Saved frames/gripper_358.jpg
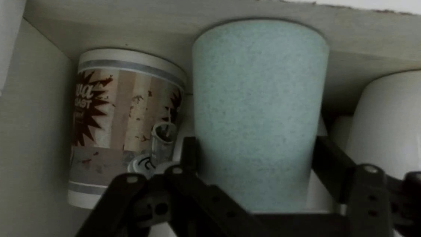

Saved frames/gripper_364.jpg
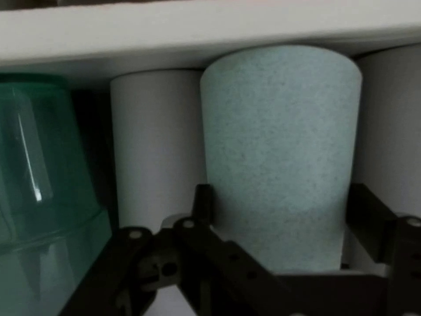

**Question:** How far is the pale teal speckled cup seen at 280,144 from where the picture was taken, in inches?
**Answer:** 5.1 inches

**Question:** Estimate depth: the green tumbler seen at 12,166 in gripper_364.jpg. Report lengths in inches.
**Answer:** 6.3 inches

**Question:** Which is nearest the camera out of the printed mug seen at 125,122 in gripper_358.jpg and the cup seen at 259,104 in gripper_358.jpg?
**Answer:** The cup

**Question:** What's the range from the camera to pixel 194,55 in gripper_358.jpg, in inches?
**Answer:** 6.4 inches

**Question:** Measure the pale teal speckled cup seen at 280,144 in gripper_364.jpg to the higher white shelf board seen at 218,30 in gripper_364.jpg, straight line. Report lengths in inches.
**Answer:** 2.1 inches

